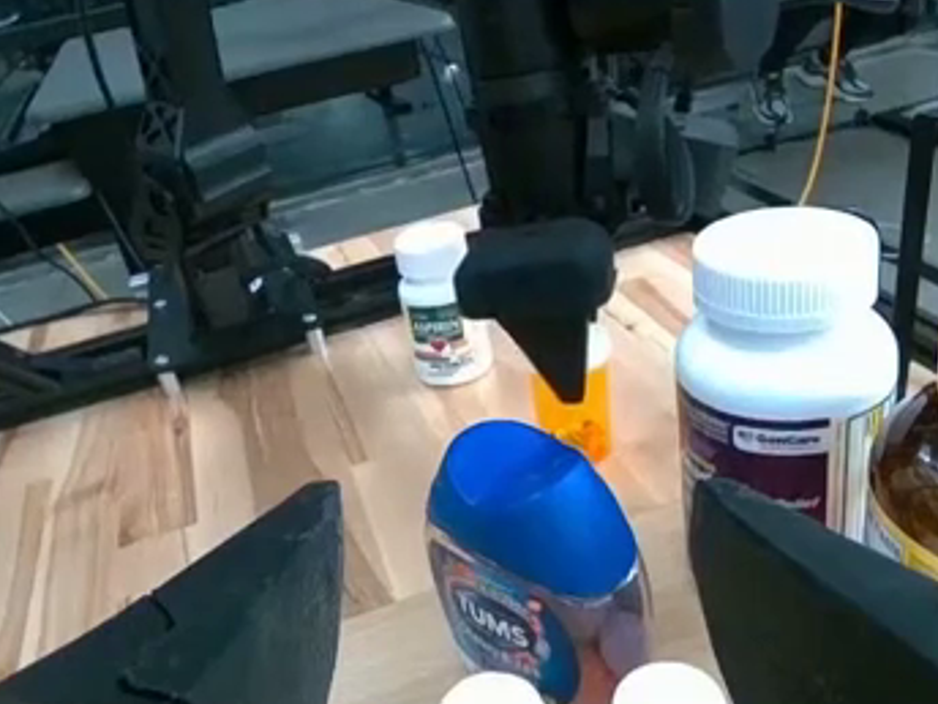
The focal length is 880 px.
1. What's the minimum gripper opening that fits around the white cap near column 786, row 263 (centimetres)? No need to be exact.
5cm.
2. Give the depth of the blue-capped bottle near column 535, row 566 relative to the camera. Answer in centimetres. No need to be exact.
23cm.
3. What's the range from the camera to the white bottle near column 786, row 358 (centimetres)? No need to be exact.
24cm.
